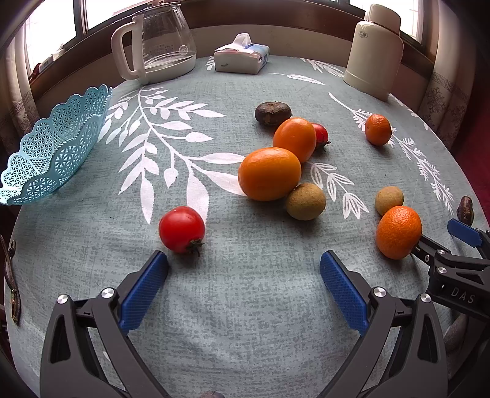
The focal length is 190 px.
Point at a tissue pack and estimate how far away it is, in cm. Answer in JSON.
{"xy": [241, 58], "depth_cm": 28.8}
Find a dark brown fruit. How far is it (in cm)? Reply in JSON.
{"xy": [272, 113], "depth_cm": 17.7}
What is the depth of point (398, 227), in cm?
9.2
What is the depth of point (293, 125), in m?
0.142
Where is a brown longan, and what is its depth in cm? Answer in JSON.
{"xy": [305, 201], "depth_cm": 11.5}
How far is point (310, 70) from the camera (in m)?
0.349
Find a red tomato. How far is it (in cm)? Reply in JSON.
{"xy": [182, 229], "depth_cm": 10.1}
